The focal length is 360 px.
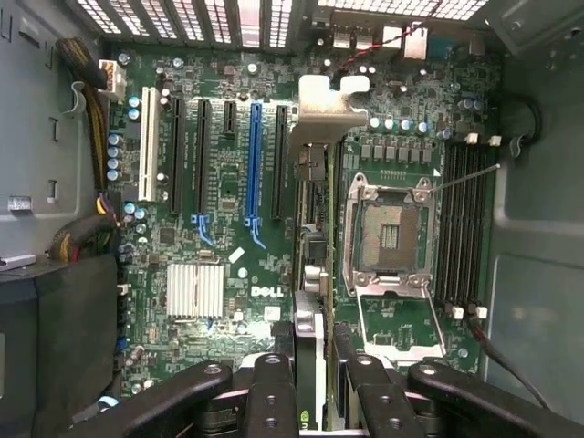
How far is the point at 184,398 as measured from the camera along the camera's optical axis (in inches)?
3.39

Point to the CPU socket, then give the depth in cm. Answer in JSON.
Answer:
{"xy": [389, 229], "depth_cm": 30.1}

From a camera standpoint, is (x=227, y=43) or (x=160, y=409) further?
(x=227, y=43)

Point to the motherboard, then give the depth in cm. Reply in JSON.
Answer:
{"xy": [219, 237], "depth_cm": 29.0}

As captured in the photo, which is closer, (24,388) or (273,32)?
(24,388)

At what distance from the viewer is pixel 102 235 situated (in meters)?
0.25

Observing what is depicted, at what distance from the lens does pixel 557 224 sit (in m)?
0.25

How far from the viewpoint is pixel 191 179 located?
28.5cm

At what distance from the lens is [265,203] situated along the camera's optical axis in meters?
0.29

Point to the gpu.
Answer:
(309,274)

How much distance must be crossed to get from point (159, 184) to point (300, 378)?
0.21 meters

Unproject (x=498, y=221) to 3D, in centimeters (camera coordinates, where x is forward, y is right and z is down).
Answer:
(30.3, 17.7, -0.2)

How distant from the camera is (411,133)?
0.981ft

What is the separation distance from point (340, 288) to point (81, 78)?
0.786 feet

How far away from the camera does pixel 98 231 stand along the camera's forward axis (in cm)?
22.4

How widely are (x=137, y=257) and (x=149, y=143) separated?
0.09m

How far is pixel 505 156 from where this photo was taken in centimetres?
30.0

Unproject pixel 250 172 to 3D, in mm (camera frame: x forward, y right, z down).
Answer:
(282, -32, -40)

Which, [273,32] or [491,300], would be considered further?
[491,300]

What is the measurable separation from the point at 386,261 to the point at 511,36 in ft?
0.60
